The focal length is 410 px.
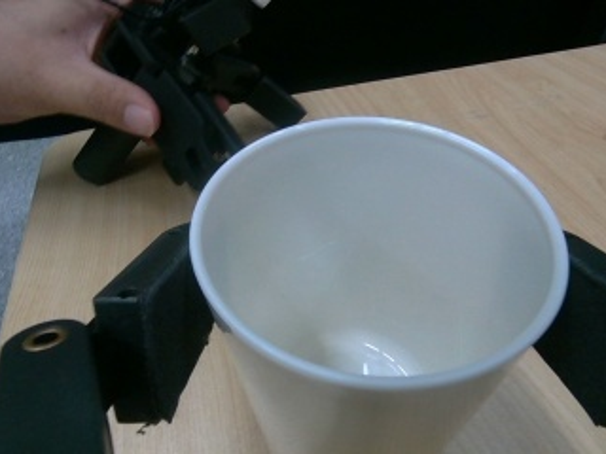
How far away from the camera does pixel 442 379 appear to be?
5.4cm

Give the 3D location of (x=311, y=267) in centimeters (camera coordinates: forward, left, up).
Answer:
(13.0, -0.3, -1.3)

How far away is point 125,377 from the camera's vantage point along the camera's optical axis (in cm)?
7.0

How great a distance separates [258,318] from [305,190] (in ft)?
0.128

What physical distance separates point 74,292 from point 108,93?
101 mm

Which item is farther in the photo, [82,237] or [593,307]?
[82,237]

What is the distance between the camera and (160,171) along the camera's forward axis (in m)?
0.286

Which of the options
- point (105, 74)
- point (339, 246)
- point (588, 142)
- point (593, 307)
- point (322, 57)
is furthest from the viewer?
point (322, 57)

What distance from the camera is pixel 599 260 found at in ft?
0.241

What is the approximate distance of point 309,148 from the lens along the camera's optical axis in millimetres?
99

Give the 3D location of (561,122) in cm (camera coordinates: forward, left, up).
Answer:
(31.8, -20.7, 8.4)

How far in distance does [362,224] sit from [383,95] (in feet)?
0.877

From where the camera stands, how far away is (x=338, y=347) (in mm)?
155

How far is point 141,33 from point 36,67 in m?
0.050

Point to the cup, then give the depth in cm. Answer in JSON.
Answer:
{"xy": [375, 284], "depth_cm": 14.0}

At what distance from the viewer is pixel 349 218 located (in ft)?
0.399

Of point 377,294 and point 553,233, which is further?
point 377,294

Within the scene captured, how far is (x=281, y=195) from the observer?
0.104 metres
